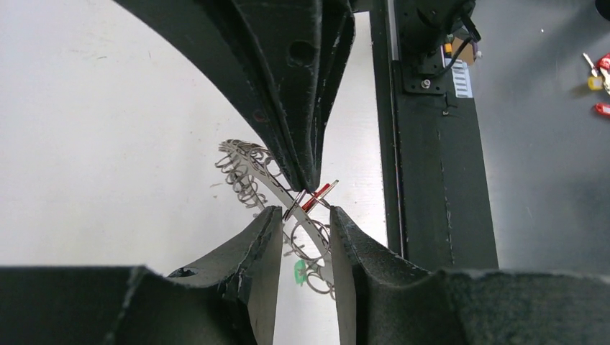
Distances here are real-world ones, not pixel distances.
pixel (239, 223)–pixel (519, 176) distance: 16.5 inches.
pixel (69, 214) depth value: 15.8 inches.
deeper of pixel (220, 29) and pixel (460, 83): Pixel (460, 83).
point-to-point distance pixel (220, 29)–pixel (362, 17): 19.9 inches.
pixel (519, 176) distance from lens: 18.4 inches.
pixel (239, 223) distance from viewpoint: 16.3 inches.
